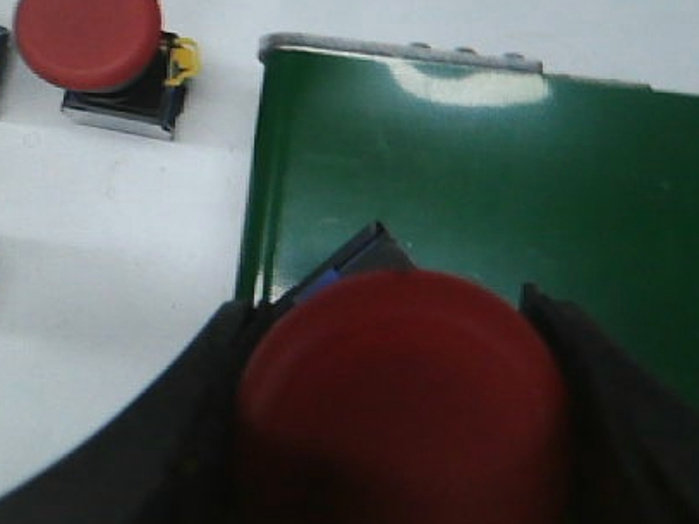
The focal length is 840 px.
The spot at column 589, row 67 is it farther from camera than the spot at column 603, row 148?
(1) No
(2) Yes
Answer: 2
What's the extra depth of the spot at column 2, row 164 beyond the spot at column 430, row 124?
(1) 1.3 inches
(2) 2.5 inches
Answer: 2
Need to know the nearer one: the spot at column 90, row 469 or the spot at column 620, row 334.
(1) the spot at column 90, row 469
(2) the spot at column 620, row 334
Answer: 1
